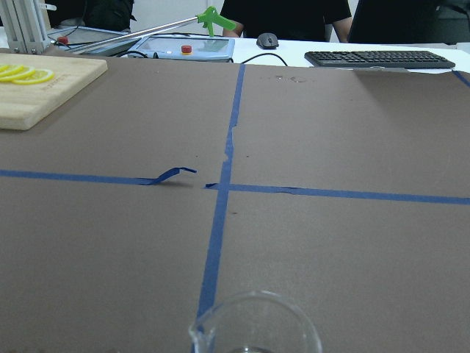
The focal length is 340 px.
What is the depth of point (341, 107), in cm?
49.6
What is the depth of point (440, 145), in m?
0.410
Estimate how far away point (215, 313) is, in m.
0.211
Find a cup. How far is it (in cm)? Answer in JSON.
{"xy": [257, 321], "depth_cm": 20.7}
